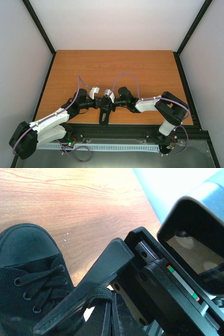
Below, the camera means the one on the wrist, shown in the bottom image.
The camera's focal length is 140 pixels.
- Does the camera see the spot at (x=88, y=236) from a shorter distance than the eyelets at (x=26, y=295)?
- no
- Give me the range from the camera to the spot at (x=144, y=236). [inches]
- 4.5in, roughly.
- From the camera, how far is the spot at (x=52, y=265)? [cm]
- Approximately 16.4cm.
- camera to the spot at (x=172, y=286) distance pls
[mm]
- Its depth is about 91mm.
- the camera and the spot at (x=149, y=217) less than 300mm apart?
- no
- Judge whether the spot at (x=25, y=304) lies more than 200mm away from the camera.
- no
